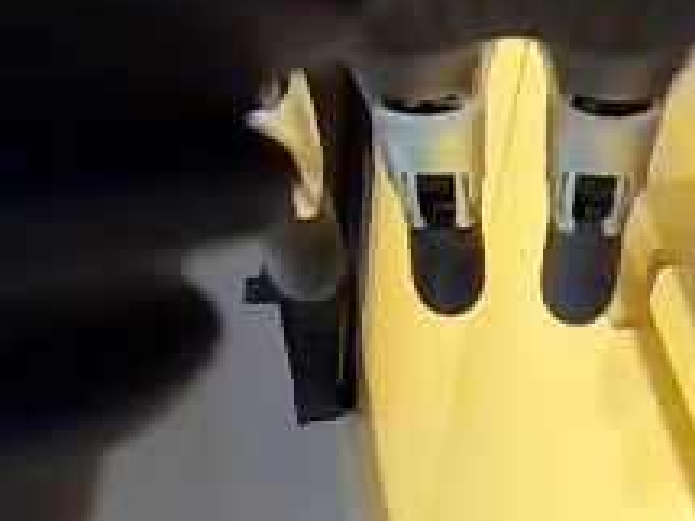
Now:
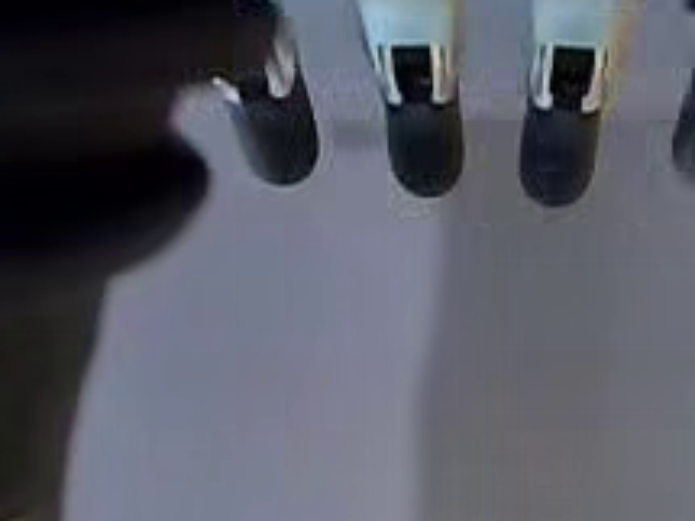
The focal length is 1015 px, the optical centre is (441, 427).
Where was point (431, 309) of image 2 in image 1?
hidden
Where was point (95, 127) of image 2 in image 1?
on the gripper
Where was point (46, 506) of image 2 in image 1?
on the gripper
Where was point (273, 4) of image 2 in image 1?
on the gripper
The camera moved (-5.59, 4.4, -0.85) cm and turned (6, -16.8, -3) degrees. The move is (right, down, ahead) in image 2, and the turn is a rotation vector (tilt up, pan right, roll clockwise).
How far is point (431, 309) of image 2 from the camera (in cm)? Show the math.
Match in image 1: hidden, so can't triangulate
Depth ~ 86.4 cm
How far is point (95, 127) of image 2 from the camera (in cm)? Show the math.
Match in image 1: it moves with the camera, so can't triangulate
Depth ~ 6.2 cm
